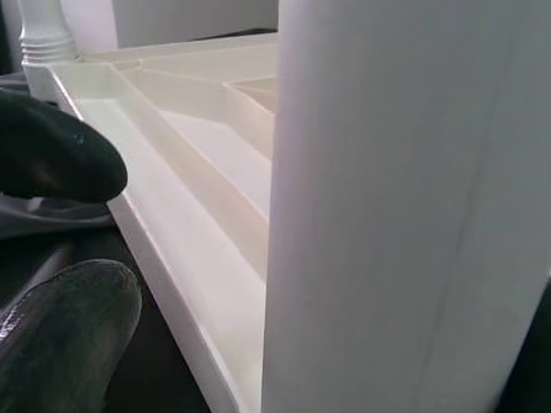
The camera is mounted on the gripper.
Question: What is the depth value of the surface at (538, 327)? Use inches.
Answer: 2.7 inches

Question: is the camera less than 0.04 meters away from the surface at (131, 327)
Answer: no

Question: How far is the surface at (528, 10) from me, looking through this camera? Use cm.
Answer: 4.8 centimeters

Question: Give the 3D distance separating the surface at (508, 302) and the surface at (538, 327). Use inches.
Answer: 0.5 inches

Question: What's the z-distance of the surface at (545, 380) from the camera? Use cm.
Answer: 6.6 centimeters

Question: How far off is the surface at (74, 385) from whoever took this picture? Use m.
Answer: 0.065 meters

